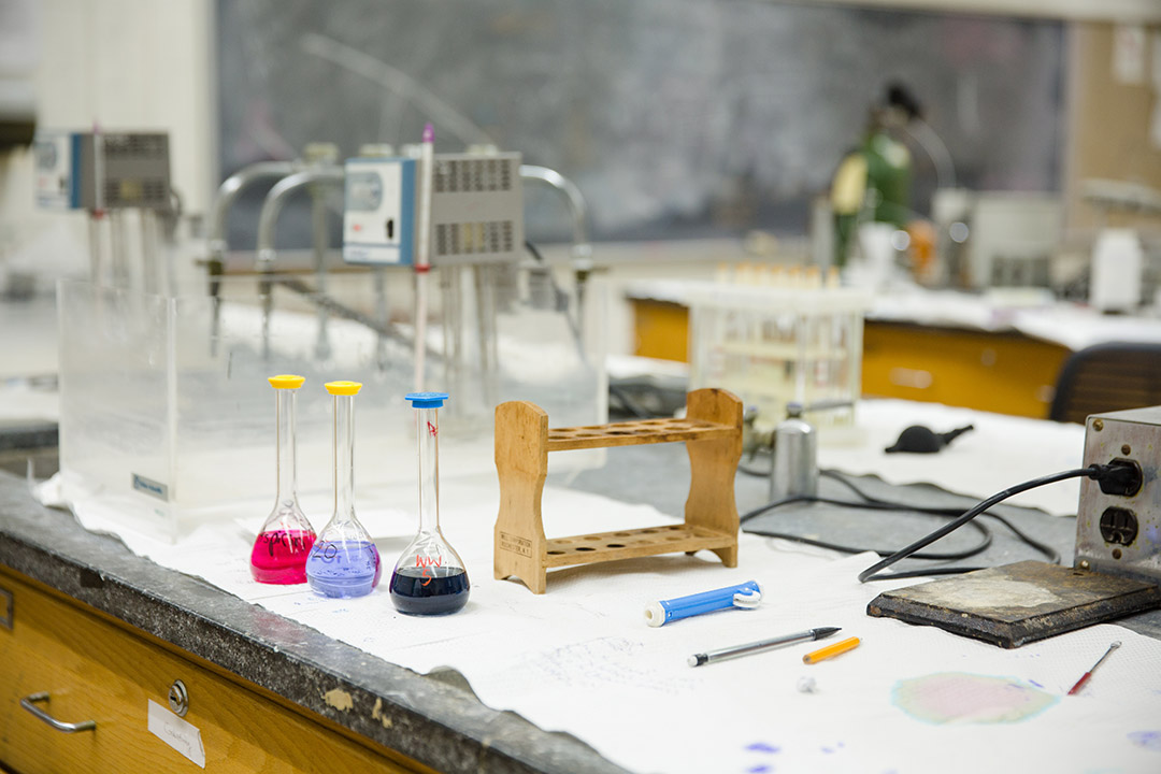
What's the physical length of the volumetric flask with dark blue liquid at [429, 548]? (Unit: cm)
17 centimeters
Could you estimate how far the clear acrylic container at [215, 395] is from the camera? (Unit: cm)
182 centimeters
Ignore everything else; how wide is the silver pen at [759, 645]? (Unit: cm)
1 centimeter
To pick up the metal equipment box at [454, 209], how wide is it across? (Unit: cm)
11 centimeters
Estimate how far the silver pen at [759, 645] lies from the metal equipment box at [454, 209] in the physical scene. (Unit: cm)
64 centimeters
